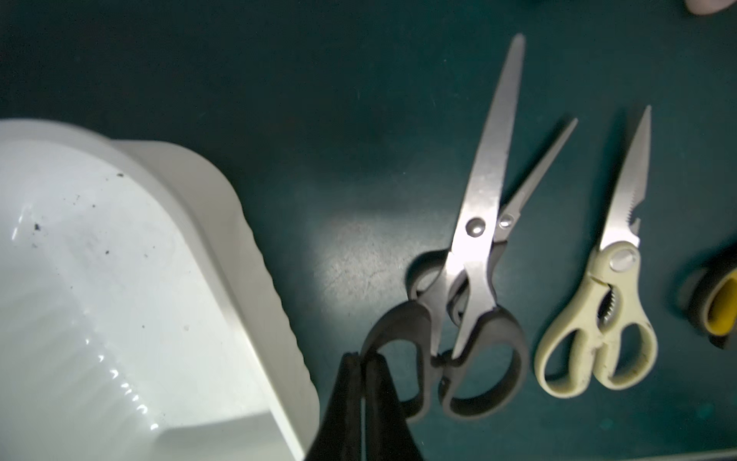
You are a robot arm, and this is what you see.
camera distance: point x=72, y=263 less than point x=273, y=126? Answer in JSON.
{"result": false}

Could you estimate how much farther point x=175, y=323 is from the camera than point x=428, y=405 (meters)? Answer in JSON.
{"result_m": 0.085}

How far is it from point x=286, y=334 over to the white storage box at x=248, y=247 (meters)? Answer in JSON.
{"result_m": 0.061}

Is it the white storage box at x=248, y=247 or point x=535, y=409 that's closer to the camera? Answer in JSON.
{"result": "white storage box at x=248, y=247"}

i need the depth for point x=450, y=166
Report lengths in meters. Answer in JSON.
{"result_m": 0.152}

